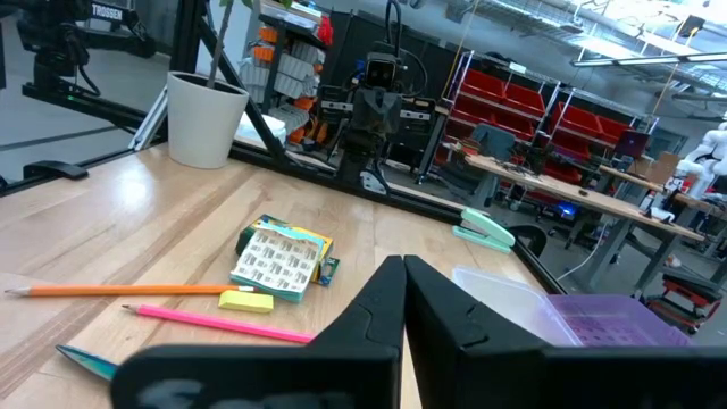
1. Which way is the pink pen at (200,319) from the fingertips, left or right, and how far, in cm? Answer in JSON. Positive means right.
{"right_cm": -15}
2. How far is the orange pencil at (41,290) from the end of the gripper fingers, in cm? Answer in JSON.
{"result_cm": 32}
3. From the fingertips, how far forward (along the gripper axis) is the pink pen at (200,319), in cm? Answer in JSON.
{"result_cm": 16}
